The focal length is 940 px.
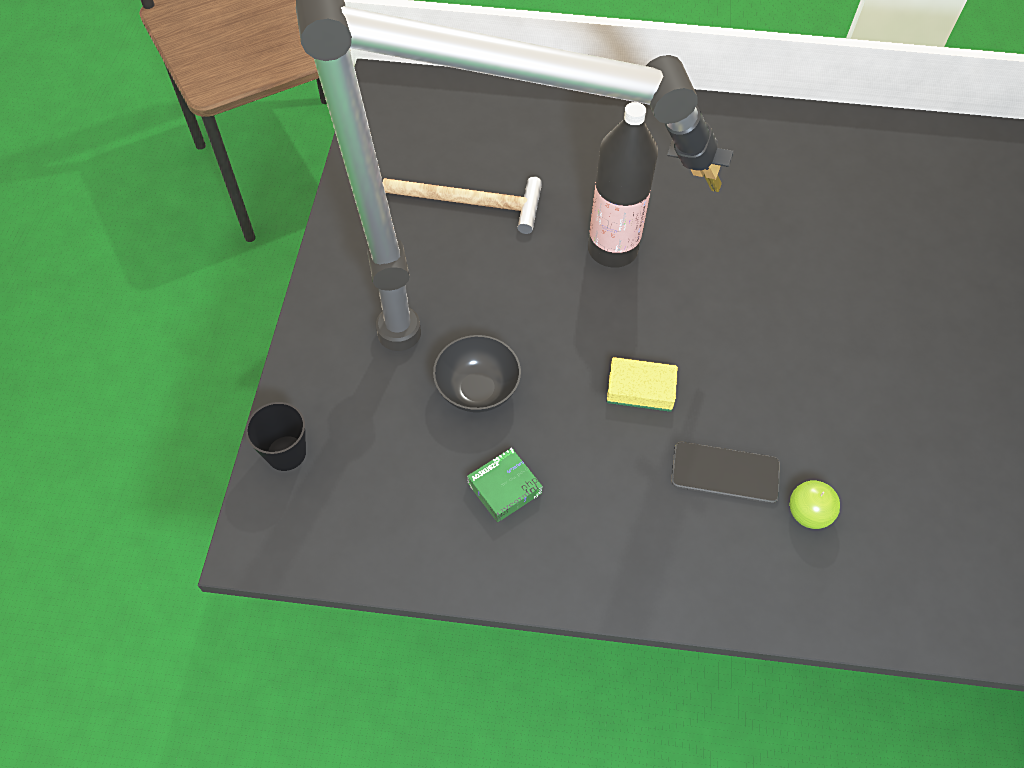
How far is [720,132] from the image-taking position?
5.801ft

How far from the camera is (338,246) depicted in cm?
161.5

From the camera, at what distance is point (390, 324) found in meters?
1.466

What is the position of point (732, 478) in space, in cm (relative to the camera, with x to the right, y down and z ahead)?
(32.6, 14.0, 138.8)

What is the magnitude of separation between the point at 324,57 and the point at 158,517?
1362mm

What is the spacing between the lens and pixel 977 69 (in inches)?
67.50

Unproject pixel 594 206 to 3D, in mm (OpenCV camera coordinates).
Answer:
(134, -287, 1518)

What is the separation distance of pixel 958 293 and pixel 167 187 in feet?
6.535

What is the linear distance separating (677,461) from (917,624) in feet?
1.290

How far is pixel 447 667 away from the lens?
6.233 ft

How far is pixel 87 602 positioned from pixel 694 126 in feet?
5.162

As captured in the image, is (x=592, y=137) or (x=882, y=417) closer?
(x=882, y=417)

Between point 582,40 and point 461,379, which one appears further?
point 582,40

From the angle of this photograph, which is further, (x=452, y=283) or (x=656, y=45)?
(x=656, y=45)

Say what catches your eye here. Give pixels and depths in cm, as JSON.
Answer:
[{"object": "box", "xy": [504, 484], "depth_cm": 135.7}, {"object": "bottle", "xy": [622, 189], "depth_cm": 143.5}]

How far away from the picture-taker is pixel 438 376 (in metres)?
1.440

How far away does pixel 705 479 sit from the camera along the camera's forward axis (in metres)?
1.386

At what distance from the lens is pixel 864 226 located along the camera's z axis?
1.653 m
